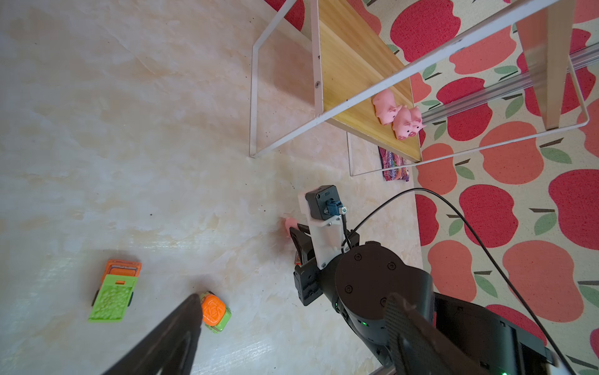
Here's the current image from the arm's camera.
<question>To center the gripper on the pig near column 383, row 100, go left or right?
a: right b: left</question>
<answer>a</answer>
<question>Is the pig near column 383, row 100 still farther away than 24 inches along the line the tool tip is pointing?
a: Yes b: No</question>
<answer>b</answer>
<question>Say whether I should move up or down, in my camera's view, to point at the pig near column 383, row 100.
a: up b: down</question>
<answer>a</answer>
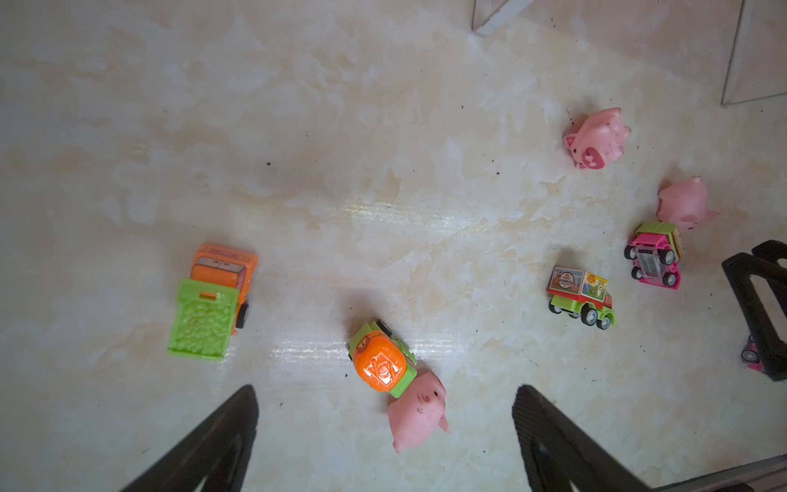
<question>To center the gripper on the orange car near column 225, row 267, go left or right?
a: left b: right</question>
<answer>a</answer>
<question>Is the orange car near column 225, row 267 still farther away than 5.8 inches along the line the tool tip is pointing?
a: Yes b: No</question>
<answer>b</answer>
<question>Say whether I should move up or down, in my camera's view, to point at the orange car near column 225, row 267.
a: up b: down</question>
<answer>a</answer>
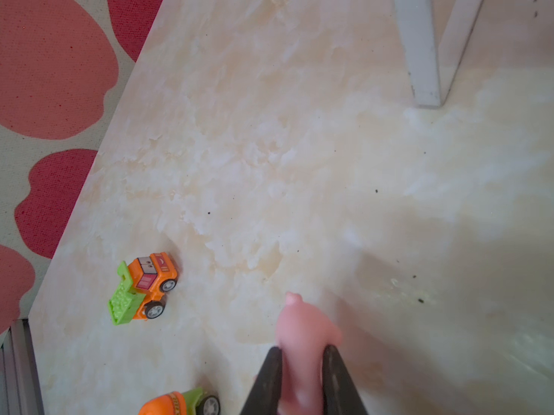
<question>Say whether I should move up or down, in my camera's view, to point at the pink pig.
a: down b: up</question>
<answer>b</answer>
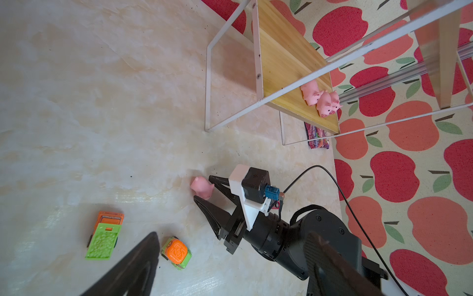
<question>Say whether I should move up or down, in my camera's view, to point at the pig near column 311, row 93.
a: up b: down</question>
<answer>a</answer>
